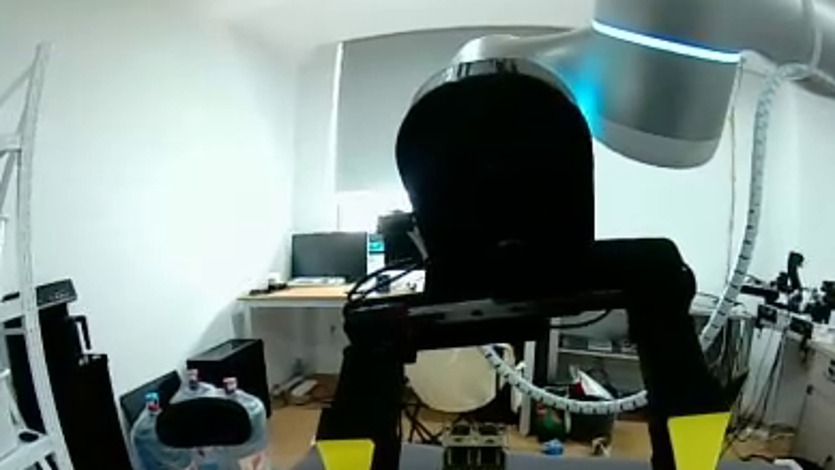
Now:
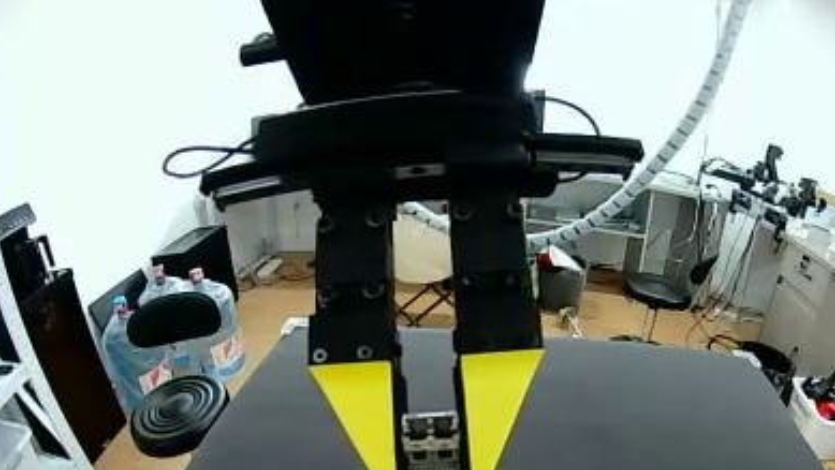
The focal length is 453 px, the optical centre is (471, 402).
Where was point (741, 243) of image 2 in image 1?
[769, 358]
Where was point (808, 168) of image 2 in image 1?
[827, 275]
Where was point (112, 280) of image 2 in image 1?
[145, 377]
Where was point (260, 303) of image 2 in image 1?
[291, 423]
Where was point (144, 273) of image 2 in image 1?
[178, 375]
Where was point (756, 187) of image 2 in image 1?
[780, 299]
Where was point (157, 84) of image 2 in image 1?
[204, 188]
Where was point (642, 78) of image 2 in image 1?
[666, 199]
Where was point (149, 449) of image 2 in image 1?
out of view
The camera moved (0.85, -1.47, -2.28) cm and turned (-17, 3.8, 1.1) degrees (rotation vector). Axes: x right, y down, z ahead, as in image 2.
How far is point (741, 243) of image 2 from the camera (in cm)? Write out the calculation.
Match in image 1: (769, 358)
Lens distortion: too large to triangulate
Estimated depth: about 218.3 cm
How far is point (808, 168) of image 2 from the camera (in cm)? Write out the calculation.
Match in image 1: (827, 275)
Lens distortion: too large to triangulate
Estimated depth: about 206.2 cm
